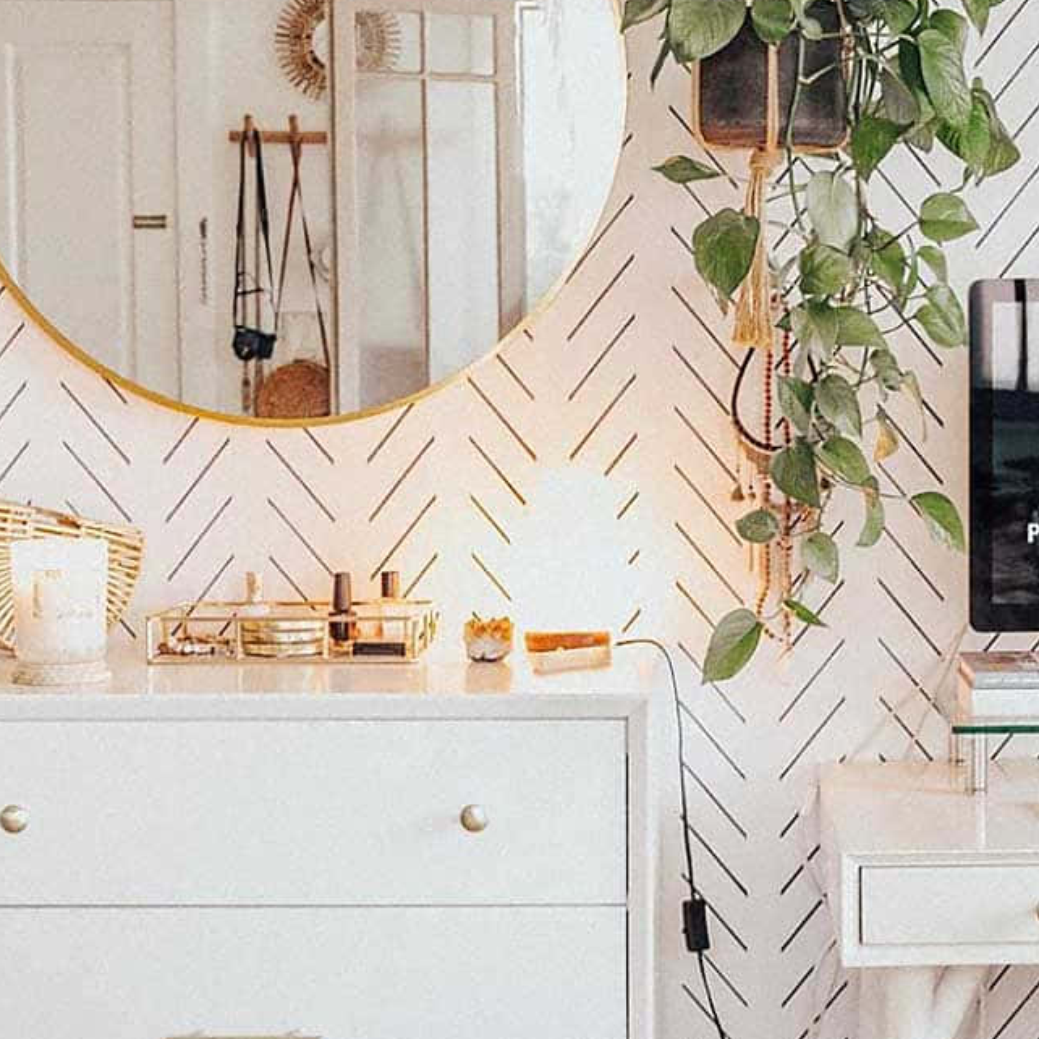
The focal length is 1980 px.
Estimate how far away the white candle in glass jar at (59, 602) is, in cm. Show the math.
Edge pixels: (59, 536), (59, 687)
Real span ~ 18.5 cm
Apparent span = 687 - 536 = 151 px
Distance = focal length * real span / apparent span = 1980 * 18.5 / 151 = 242.6 cm
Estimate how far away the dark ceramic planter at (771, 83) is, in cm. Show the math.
Edge pixels: (693, 91), (846, 91)
Real span ~ 18.7 cm
Apparent span = 846 - 693 = 153 px
Distance = focal length * real span / apparent span = 1980 * 18.7 / 153 = 242.0 cm
